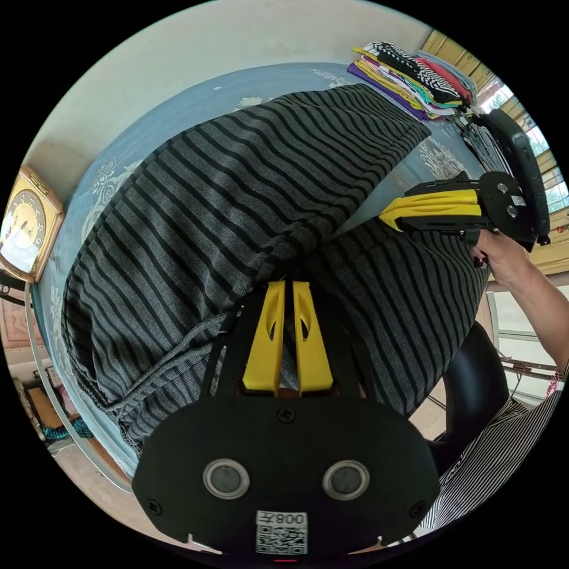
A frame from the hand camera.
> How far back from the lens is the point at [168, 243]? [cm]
I'd say 21.9 cm.
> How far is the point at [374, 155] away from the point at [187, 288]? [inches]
They're about 17.2 in apart.
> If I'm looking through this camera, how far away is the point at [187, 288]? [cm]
Looks like 21.7 cm.
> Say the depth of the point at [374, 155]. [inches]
Approximately 10.0 in.
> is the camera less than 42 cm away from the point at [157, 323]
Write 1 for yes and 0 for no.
1
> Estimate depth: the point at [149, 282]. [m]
0.213 m or so.
